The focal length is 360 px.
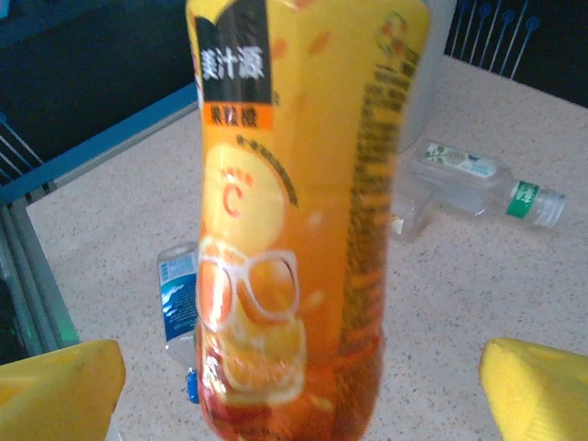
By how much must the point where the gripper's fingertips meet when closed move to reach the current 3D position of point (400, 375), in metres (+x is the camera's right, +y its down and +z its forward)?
(0.096, 0.106, 0.240)

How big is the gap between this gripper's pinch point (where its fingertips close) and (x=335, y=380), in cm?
1.3

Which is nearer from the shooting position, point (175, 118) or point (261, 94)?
point (261, 94)

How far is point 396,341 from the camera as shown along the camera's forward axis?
35.1 cm

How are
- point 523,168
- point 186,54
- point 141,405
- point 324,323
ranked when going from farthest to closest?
point 186,54, point 523,168, point 141,405, point 324,323

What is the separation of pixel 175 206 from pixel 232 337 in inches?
17.27

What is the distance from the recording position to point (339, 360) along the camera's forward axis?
0.097m

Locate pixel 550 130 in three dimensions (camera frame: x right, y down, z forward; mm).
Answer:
(350, -128, 488)

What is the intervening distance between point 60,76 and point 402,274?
59.5cm

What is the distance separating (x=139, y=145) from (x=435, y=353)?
21.00 inches

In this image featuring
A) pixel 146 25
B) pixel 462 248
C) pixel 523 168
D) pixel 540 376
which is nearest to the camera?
pixel 540 376

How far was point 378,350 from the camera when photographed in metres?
0.106

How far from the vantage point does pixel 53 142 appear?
0.615 m

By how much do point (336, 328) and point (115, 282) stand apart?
41.8 cm

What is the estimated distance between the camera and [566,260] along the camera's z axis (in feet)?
1.234

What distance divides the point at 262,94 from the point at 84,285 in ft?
1.506

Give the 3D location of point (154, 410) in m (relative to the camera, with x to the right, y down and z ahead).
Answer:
(-0.135, 0.179, 0.344)

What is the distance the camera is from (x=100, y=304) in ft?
1.388

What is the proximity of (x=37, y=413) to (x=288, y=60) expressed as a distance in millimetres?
83

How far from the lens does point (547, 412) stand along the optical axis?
70 millimetres

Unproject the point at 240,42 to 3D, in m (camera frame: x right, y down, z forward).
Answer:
(-0.012, -0.038, 0.075)

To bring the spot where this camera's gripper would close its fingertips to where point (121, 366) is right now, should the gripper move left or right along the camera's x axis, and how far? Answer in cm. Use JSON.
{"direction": "left", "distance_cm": 4.7}

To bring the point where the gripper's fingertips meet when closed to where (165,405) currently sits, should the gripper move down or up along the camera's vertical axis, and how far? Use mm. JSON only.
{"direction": "down", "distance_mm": 141}

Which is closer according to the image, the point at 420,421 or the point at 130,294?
the point at 420,421

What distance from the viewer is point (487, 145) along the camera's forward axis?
488 mm

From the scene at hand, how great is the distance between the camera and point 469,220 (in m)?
0.422

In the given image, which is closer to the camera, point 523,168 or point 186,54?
point 523,168
